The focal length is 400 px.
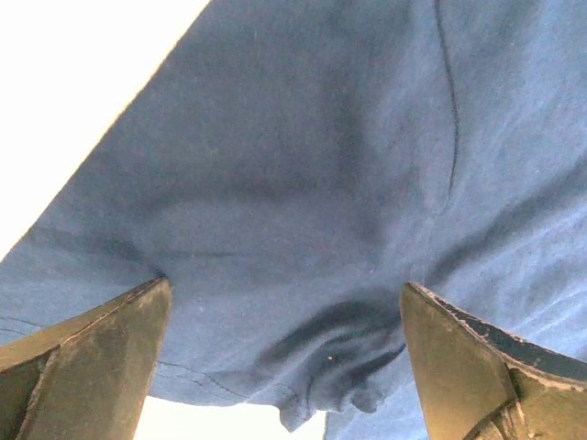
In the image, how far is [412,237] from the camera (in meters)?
0.171

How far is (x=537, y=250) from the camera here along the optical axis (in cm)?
19.5

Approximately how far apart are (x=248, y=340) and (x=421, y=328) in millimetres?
97

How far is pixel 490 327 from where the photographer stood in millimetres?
95

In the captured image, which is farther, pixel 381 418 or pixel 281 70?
pixel 381 418

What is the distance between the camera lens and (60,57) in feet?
0.340

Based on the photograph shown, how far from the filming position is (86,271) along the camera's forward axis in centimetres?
14.7

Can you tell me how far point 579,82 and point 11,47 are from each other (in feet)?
0.585

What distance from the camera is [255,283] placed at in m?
0.168

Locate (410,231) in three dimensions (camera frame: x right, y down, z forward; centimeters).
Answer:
(5.0, 0.5, 16.8)

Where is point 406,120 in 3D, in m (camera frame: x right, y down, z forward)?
(0.039, -0.034, 0.135)

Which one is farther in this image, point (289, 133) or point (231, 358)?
point (231, 358)

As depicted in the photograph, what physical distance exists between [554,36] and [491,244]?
0.093 m

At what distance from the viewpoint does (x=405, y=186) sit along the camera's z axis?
153mm

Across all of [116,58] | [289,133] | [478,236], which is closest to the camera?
[116,58]

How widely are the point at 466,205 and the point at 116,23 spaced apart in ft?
0.464

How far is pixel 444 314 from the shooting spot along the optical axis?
10.4 cm

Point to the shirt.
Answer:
(351, 165)
